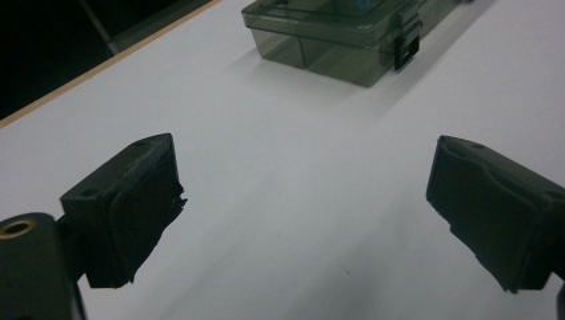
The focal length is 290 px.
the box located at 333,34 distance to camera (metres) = 0.197
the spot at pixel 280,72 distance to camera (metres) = 0.261
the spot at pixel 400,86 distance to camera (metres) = 0.206
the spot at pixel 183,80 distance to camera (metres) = 0.299
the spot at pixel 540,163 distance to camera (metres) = 0.139
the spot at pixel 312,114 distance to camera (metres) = 0.209
